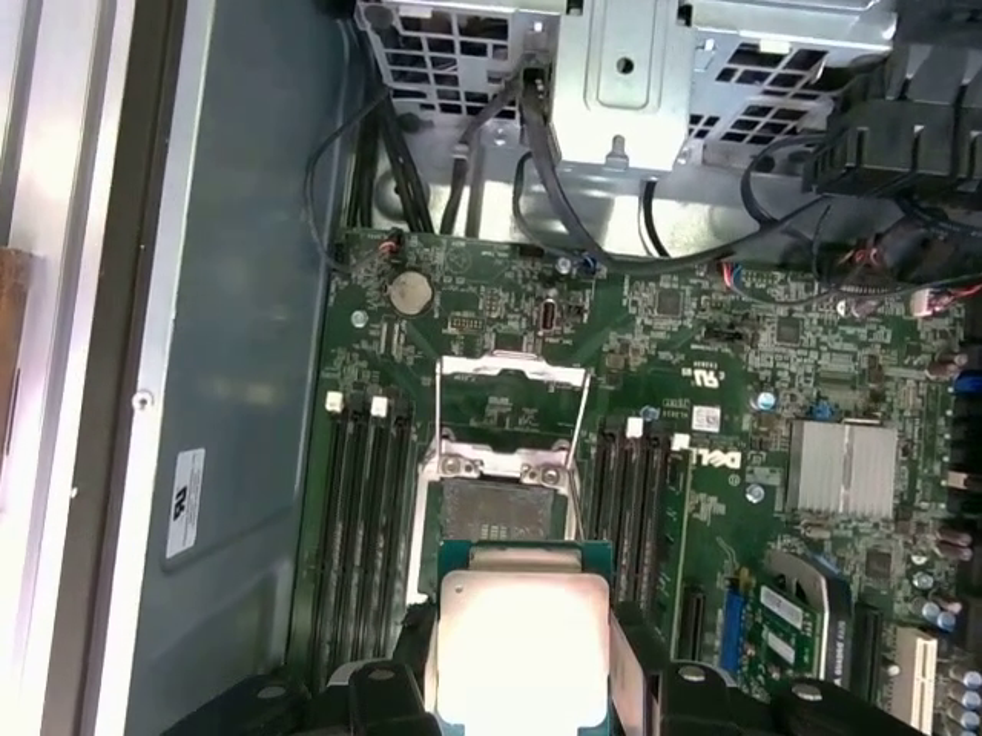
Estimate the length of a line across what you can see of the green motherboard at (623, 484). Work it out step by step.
Actual size ≈ 29.9 cm
Opposite edges: (308, 456), (941, 513)
Size in pixels = √((941 − 308)² + (513 − 456)²) = 636 px
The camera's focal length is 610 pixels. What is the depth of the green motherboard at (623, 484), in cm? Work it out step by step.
Depth = focal length × actual size ÷ size in pixels = 610 × 29.9 ÷ 636 = 28.7 cm
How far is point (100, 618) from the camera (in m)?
0.137
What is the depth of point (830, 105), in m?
0.254
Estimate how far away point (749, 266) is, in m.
0.292
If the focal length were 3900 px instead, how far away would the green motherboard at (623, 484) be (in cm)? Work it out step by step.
Depth = focal length × actual size ÷ size in pixels = 3900 × 29.9 ÷ 636 = 183.3 cm
